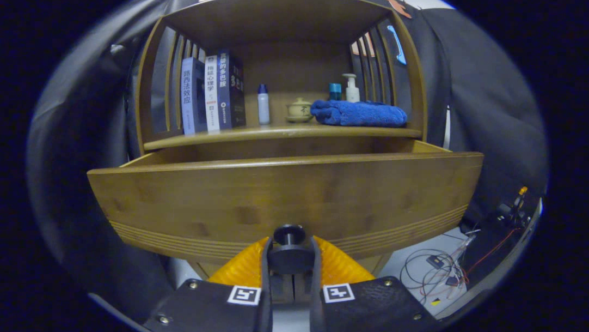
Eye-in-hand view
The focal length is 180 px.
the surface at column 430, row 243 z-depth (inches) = 31.6
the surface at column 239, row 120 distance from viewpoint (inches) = 19.4
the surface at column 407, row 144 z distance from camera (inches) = 11.8
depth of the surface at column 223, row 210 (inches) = 5.3
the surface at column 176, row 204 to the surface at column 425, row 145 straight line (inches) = 14.3
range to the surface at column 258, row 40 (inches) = 18.4
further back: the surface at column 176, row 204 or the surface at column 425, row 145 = surface at column 425, row 145
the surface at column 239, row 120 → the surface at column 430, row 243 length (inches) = 52.5
